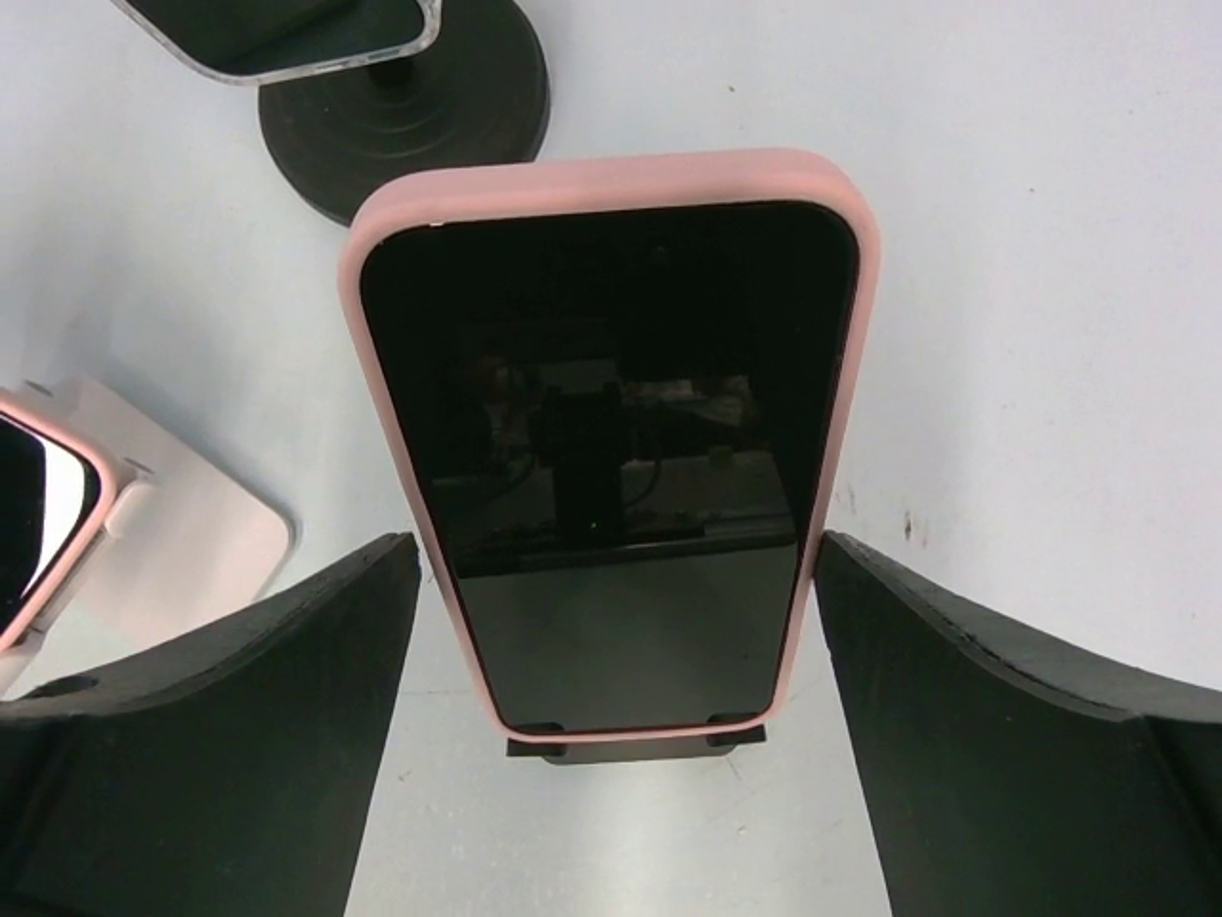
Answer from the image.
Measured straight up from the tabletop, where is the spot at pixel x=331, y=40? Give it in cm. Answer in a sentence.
Relative to the tabletop, the height of the spot at pixel x=331, y=40 is 10.2 cm.
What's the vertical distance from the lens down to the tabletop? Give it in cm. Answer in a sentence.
The lens's height over the tabletop is 27.0 cm.
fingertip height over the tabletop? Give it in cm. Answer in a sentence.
To bring its tips level with the tabletop, the hand must descend 11.9 cm.
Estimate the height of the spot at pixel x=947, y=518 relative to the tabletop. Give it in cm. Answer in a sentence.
The spot at pixel x=947, y=518 is 0.0 cm above the tabletop.
